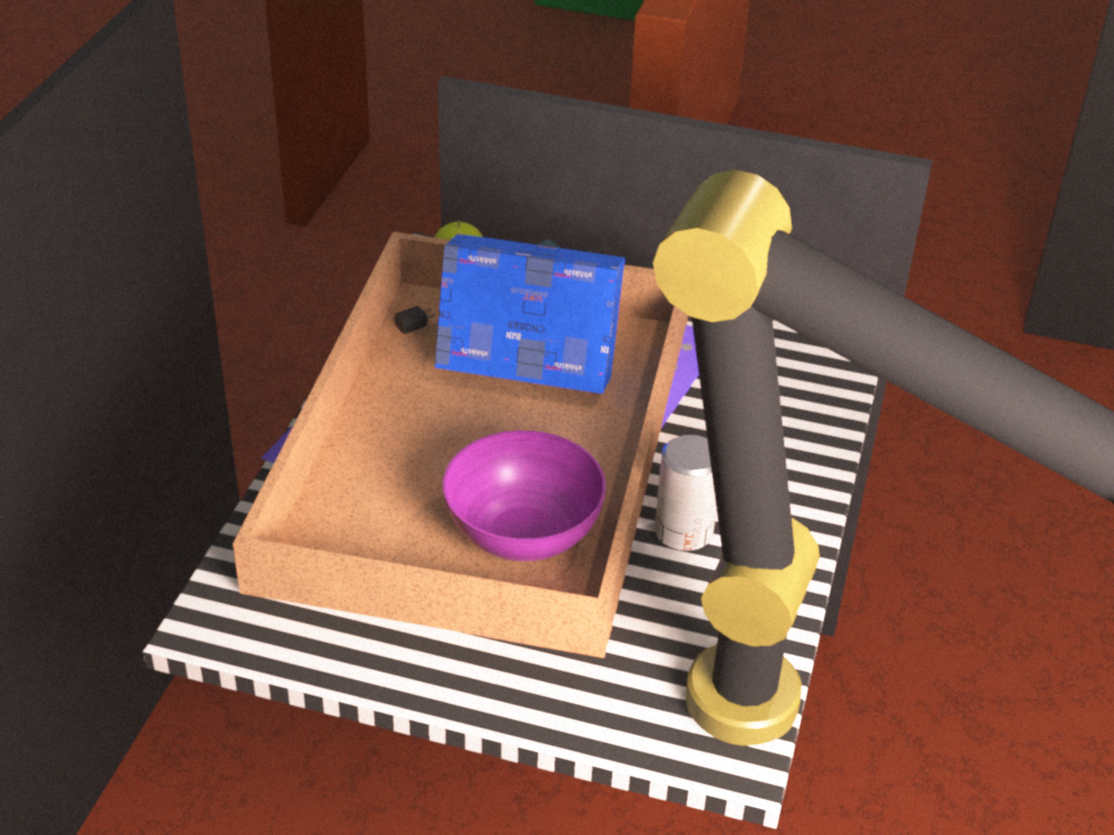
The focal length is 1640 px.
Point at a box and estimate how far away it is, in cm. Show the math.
Location: (528, 313)
Opposite edges: (440, 300), (616, 326)
Size in the image = √((616 − 440)² + (326 − 300)²) = 178 px
Real size ≈ 21.9 cm
Depth = focal length × real size / size in the image = 1640 × 21.9 / 178 = 201.8 cm
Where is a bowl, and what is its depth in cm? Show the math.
Location: (524, 494)
Opposite edges: (445, 495), (603, 495)
Size in the image = 603 − 445 = 158 px
Real size ≈ 17.6 cm
Depth = focal length × real size / size in the image = 1640 × 17.6 / 158 = 182.7 cm
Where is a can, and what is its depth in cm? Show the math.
Location: (685, 494)
Opposite edges: (682, 549), (693, 436)
Size in the image = √((693 − 682)² + (549 − 436)²) = 114 px
Real size ≈ 13.1 cm
Depth = focal length × real size / size in the image = 1640 × 13.1 / 114 = 188.5 cm
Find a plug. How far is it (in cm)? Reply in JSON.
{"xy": [412, 319], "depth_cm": 210.4}
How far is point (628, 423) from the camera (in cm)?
199.2
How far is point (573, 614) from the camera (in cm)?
167.6
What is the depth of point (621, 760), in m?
1.61
